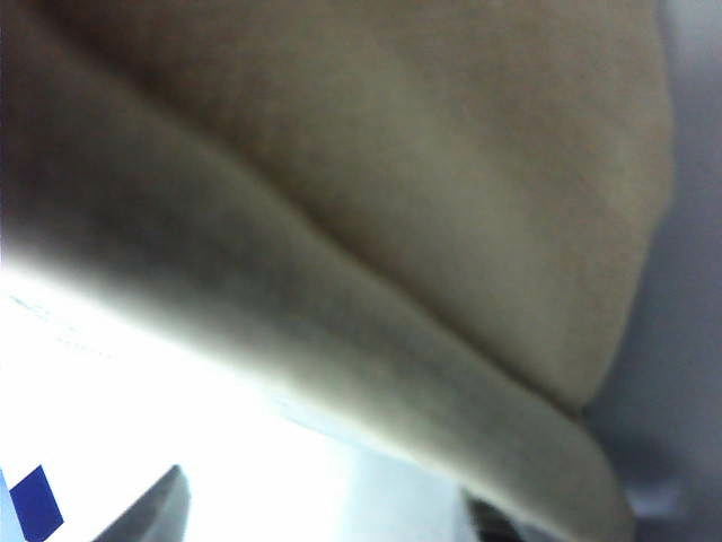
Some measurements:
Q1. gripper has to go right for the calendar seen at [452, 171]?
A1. Yes

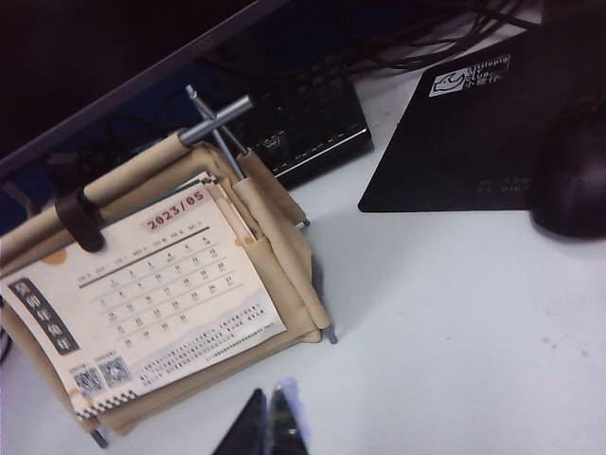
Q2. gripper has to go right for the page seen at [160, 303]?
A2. No

